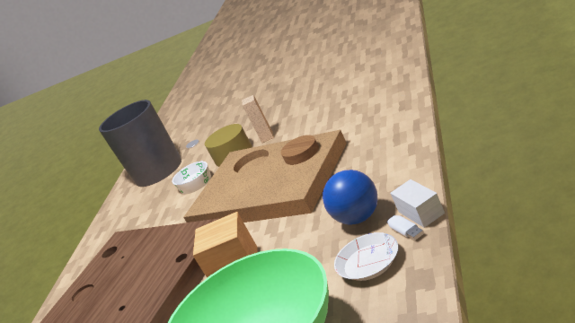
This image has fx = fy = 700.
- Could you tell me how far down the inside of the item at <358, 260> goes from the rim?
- About 8 millimetres
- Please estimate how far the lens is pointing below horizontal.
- About 26°
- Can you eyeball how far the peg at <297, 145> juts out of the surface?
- About 13 millimetres
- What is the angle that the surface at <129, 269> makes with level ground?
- About 0°
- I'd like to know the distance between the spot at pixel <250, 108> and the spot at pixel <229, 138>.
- About 51 millimetres
